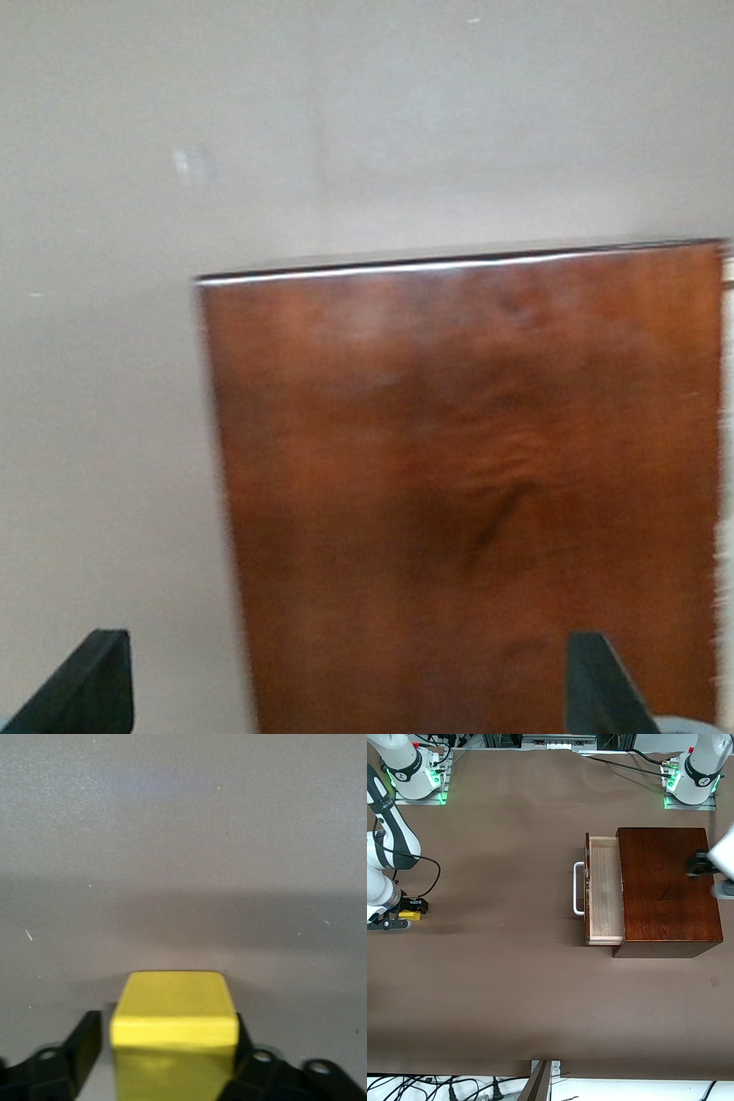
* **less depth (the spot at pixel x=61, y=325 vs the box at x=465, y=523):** box at x=465, y=523
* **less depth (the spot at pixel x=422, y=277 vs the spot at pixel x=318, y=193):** spot at pixel x=422, y=277
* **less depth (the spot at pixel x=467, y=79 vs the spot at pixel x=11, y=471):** spot at pixel x=467, y=79
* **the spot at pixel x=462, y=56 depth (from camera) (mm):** 533
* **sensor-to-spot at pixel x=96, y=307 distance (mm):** 592
